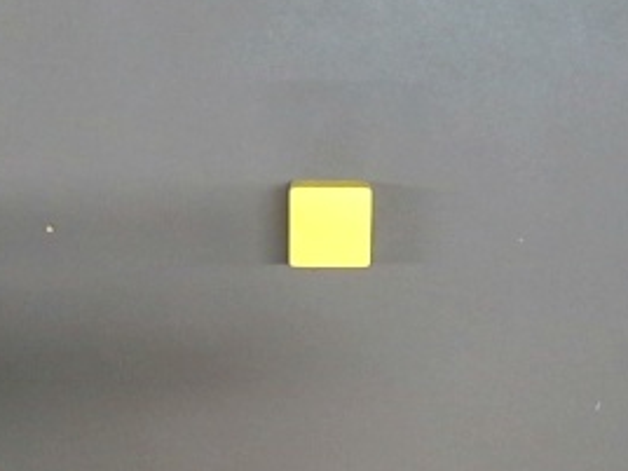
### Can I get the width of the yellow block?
5.0 cm

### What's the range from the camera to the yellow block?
54.9 cm

